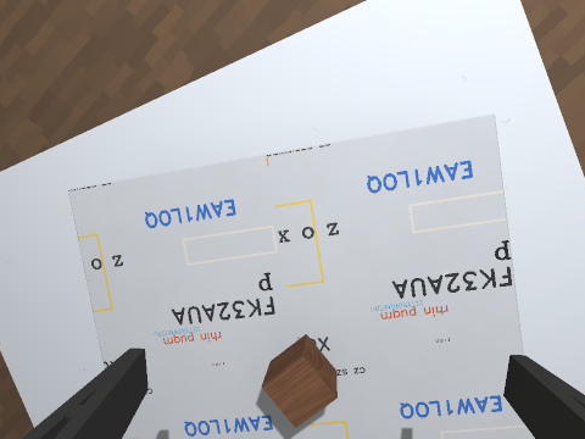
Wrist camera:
- the box at pixel (319, 268) range from camera (m): 0.181
- range to the block at pixel (301, 381) (m): 0.162
- point (289, 17) depth (from camera) (m): 0.251
- point (479, 98) vs point (1, 431) nearer: point (479, 98)
- nearer to lens (point (98, 126) / point (435, 162)): point (435, 162)
- point (105, 170) depth (m): 0.275
- depth of point (65, 4) (m): 0.267
